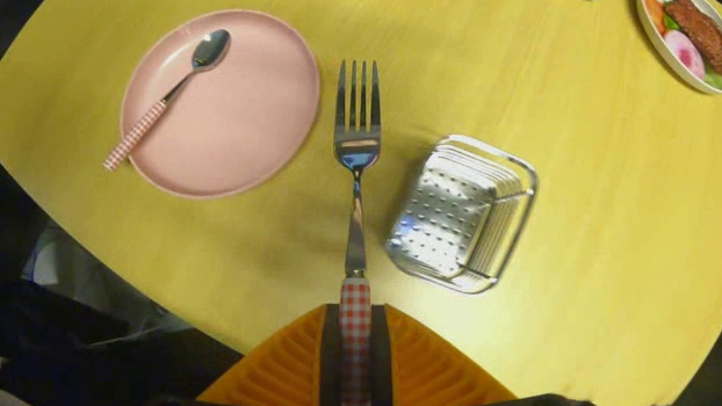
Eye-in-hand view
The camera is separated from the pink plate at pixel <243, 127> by 344 mm.
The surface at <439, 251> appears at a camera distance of 322 mm.
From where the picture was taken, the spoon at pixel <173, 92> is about 337 mm away.
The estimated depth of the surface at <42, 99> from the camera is 364 mm.
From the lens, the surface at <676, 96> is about 327 mm away.
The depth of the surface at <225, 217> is 345 mm.
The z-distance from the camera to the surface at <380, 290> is 328 mm.
